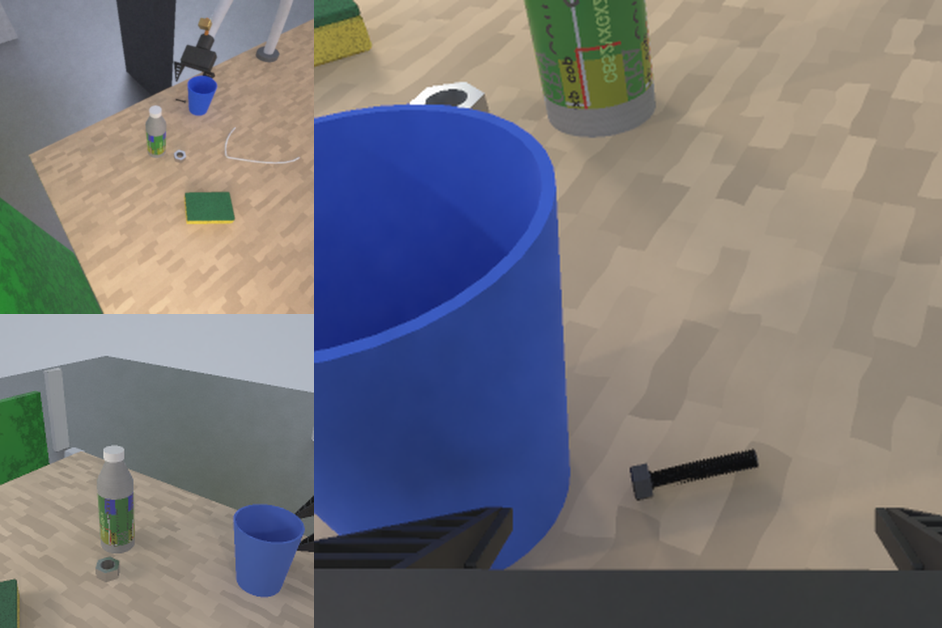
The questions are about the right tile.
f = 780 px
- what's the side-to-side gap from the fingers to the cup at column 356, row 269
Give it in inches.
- 3.6 in left
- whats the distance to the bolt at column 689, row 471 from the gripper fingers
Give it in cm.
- approx. 5.4 cm
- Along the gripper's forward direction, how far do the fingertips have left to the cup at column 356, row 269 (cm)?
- approx. 5.0 cm
